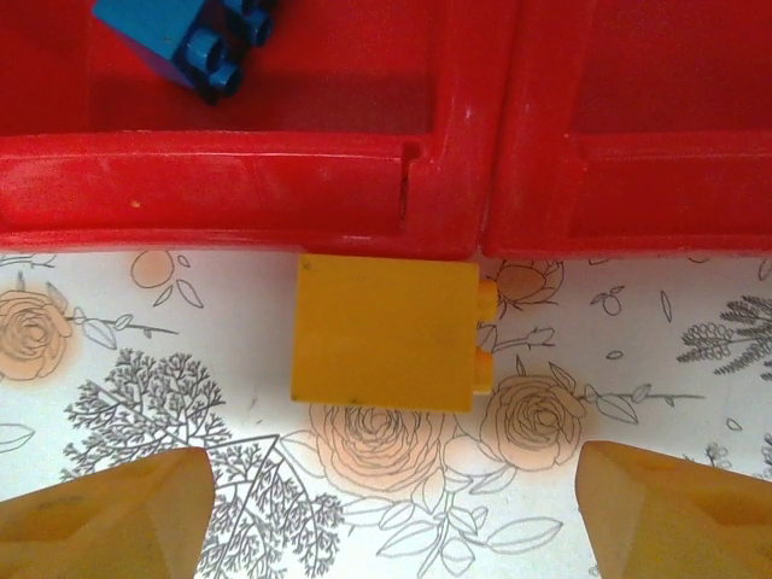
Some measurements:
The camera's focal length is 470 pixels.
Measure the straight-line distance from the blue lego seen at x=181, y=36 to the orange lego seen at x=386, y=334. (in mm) 78 mm.
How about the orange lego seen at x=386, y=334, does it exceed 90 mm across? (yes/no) No.
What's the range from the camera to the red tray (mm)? 95 mm.
